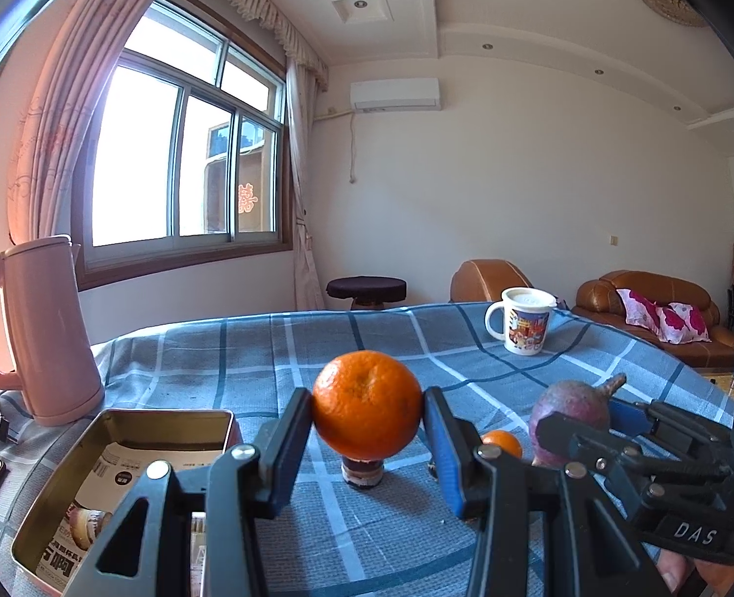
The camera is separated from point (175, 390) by 0.32 m.
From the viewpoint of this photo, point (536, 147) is 2.13 m away.
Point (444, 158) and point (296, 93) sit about 1.36 m from each other.
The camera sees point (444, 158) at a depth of 2.34 m.
